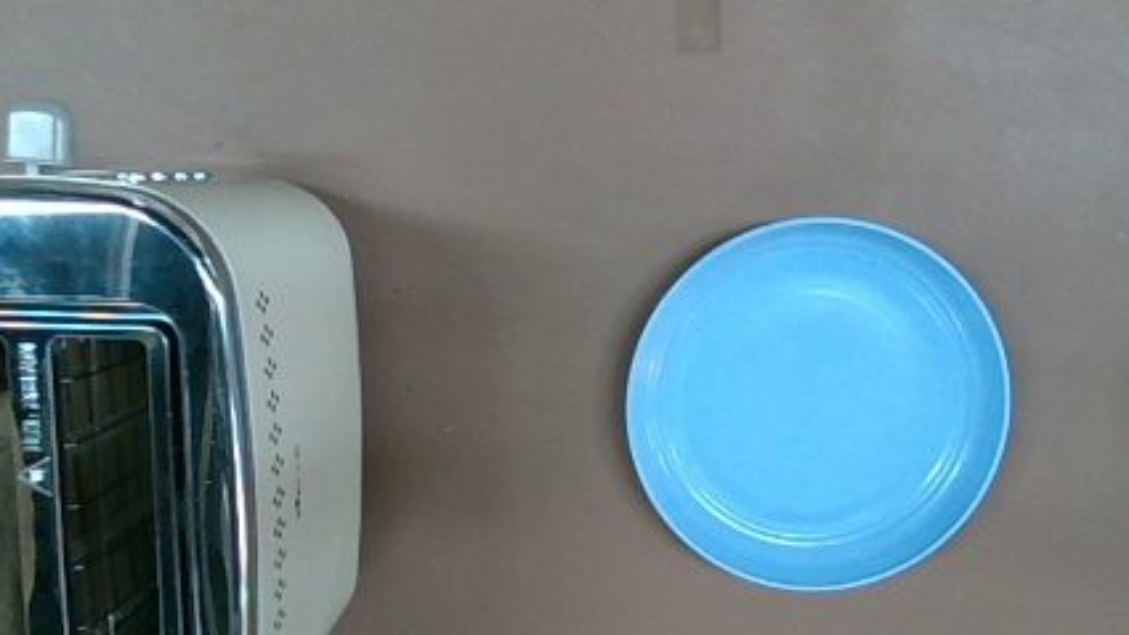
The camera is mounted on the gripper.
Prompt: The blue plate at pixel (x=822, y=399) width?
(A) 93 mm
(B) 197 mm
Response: (B) 197 mm

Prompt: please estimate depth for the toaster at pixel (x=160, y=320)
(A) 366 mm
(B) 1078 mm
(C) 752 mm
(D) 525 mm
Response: (A) 366 mm

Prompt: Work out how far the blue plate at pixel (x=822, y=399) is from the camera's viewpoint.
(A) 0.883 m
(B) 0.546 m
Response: (B) 0.546 m

